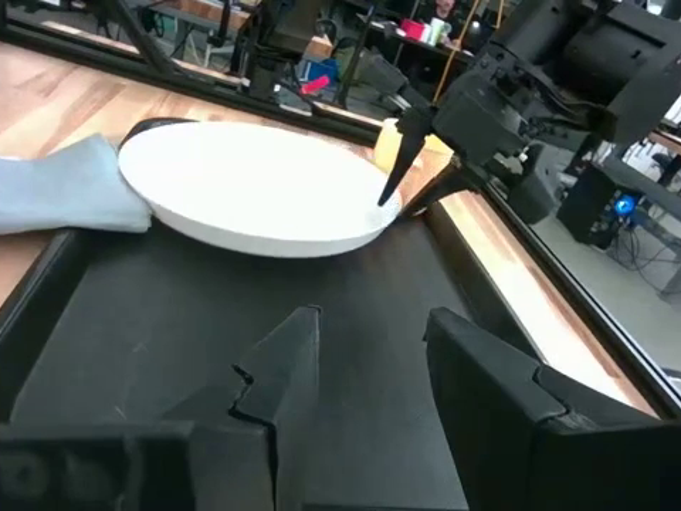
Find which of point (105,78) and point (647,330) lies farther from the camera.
The more distant is point (647,330).
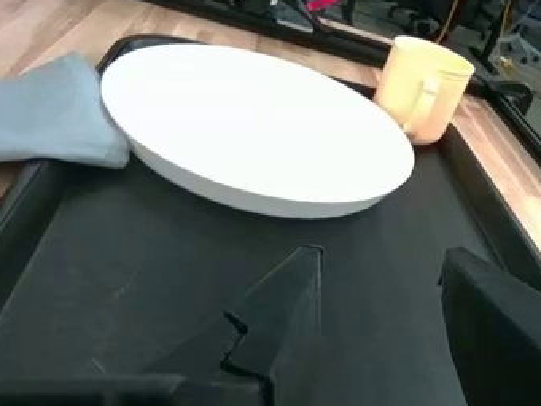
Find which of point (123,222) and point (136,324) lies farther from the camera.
The more distant is point (123,222).
